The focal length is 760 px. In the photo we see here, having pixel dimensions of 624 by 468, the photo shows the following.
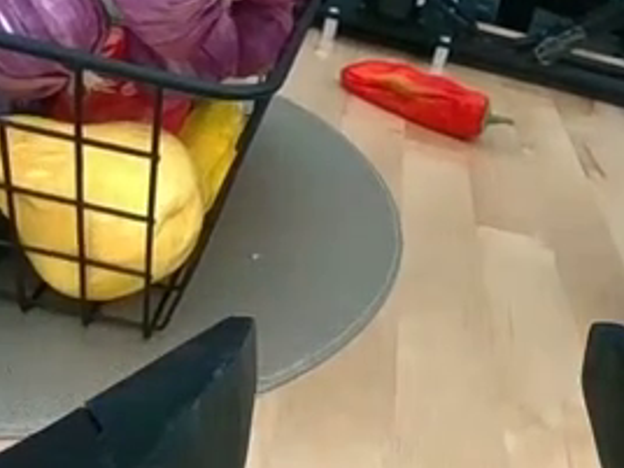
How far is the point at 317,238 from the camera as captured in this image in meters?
0.428

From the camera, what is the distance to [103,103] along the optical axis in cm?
29.7

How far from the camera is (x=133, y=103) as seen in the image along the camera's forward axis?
29.9cm

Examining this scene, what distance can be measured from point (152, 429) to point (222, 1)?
0.802 ft

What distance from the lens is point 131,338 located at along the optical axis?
32.9 cm

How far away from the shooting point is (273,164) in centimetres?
48.9

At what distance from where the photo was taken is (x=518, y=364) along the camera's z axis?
37.1 cm

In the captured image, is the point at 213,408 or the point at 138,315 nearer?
the point at 213,408

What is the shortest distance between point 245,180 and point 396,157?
0.417 feet

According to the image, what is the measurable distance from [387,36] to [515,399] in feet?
1.522

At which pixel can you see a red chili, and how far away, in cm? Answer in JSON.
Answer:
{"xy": [415, 94], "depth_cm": 58.2}

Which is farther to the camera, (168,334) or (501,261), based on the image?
(501,261)

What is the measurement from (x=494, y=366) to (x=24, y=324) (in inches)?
8.49

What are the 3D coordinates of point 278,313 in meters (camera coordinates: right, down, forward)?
(-0.016, 0.038, 0.364)

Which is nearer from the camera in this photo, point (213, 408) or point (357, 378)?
point (213, 408)

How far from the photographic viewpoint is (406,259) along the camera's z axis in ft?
1.404

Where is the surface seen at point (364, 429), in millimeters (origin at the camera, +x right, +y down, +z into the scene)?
(22, 81, 311)

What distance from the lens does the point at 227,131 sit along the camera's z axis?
0.336m
